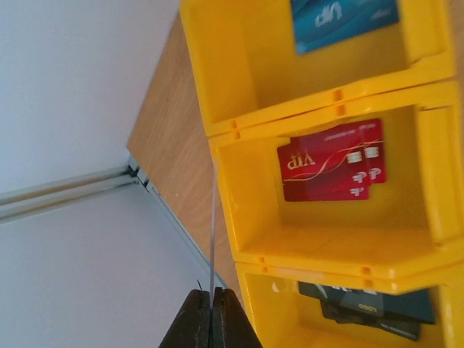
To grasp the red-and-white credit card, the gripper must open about 6.5 centimeters.
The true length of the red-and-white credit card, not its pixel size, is 9.6 centimeters.
